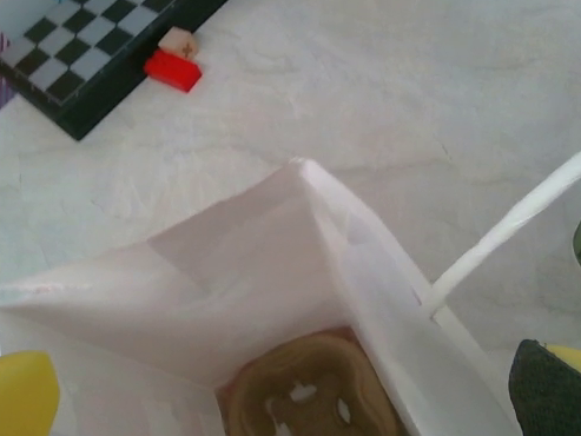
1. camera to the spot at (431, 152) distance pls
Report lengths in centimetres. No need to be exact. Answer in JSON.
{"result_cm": 44}
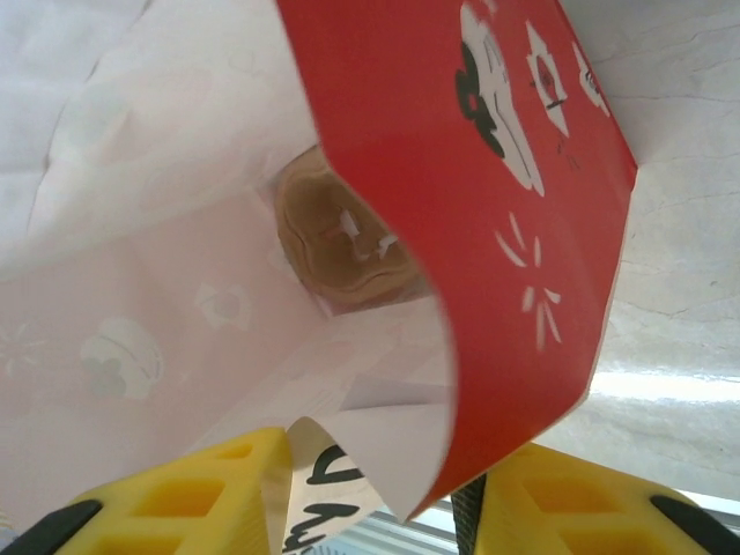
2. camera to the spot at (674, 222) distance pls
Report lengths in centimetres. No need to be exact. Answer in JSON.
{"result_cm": 25}
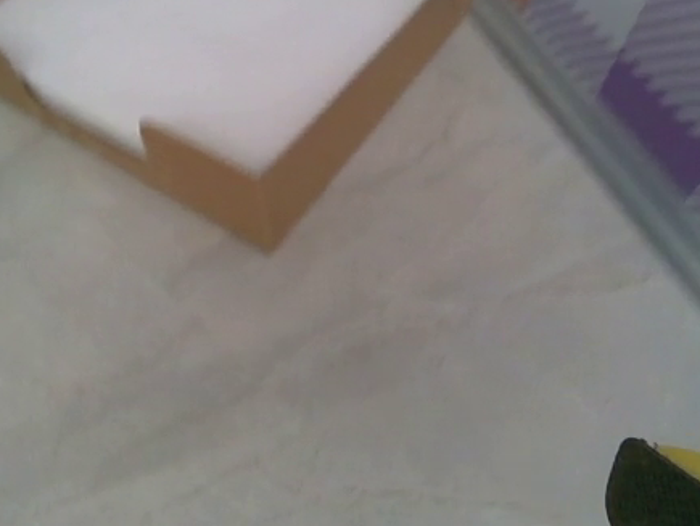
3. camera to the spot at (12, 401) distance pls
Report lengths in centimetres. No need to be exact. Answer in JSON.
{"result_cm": 25}
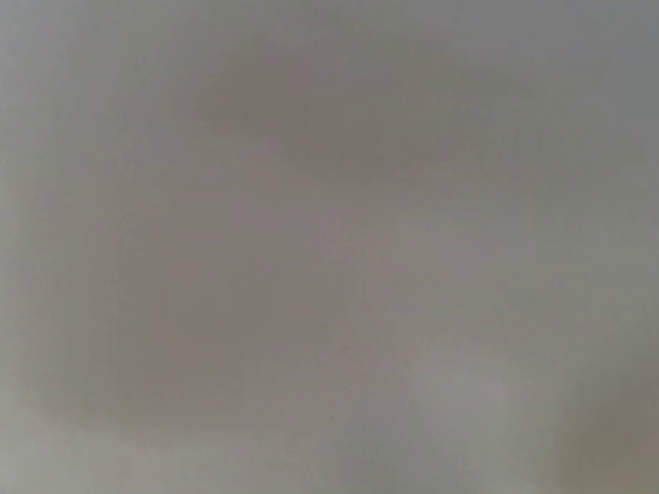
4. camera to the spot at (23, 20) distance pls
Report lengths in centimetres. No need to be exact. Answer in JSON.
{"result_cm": 10}
